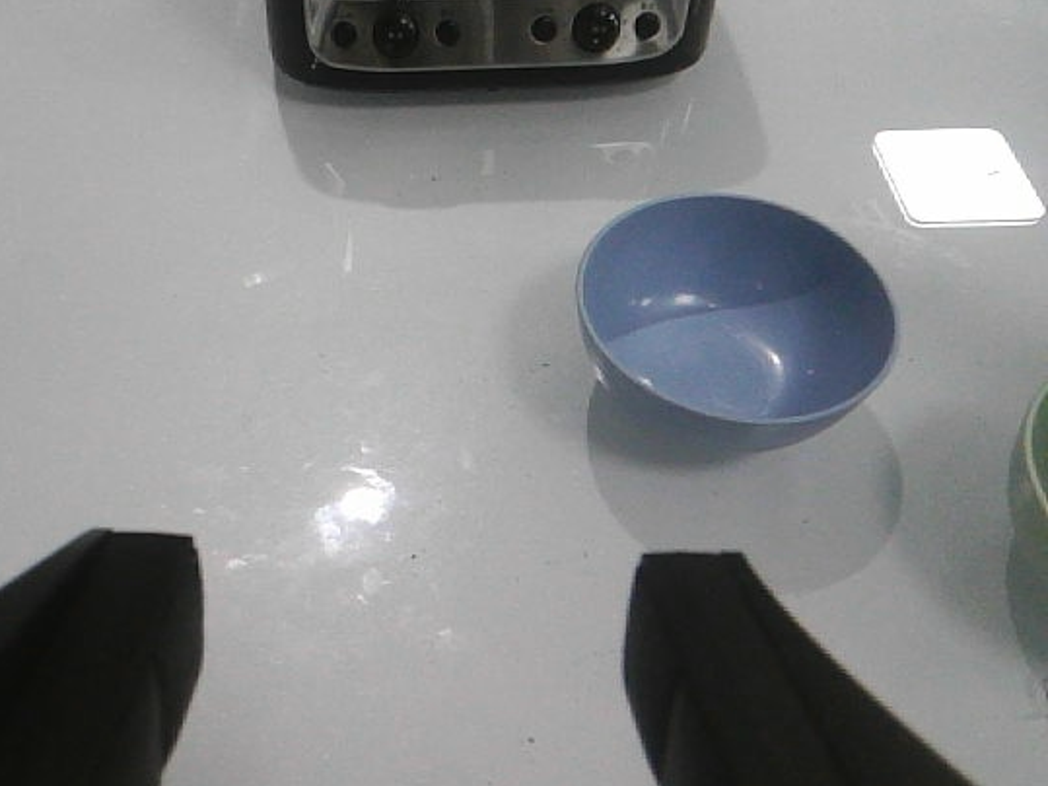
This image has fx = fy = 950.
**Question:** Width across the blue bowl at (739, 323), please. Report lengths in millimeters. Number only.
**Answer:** 133

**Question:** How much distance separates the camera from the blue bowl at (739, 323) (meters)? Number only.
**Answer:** 0.469

